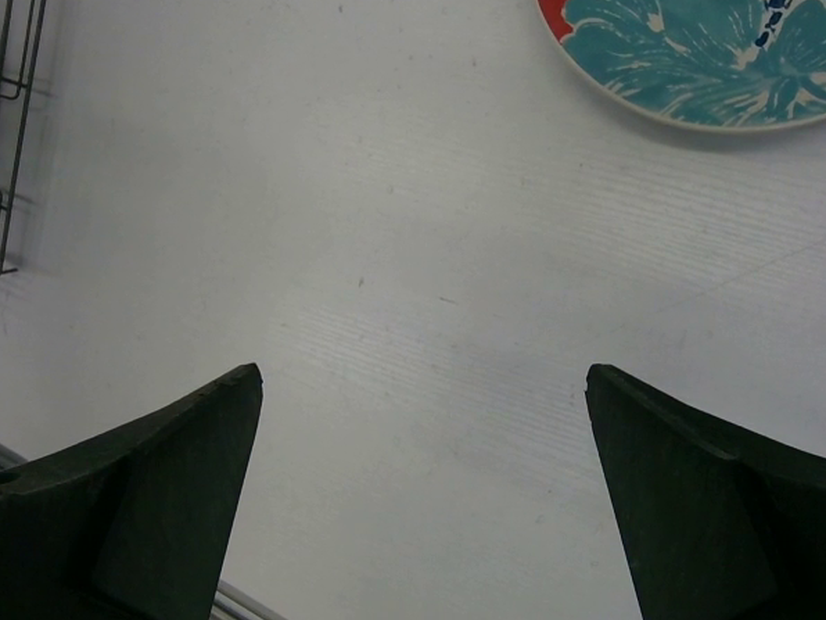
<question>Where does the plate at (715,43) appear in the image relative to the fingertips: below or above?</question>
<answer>above</answer>
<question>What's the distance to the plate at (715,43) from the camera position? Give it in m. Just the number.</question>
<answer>0.261</answer>
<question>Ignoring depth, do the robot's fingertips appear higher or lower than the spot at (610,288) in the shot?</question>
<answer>lower</answer>
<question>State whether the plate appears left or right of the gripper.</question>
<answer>right</answer>
